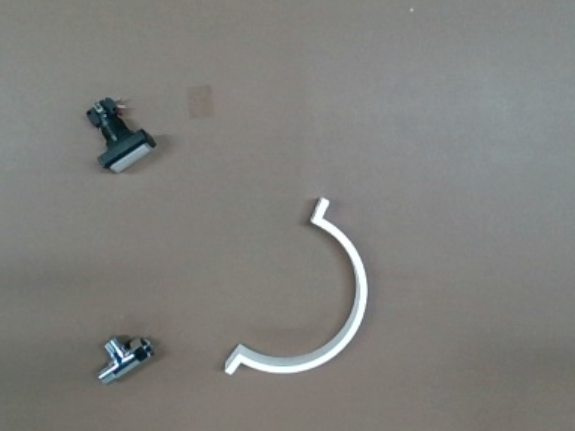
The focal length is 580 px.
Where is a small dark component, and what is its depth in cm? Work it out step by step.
Position in the image: (126, 146)
Endpoints: (87, 112), (136, 161)
Size in the image = √((136 - 87)² + (161 - 112)²) = 69 px
True size ≈ 6.6 cm
Distance = focal length · true size / size in the image = 580 · 6.6 / 69 = 55.5 cm
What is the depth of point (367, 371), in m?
0.593
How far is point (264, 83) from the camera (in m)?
0.554
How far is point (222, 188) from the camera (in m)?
0.567
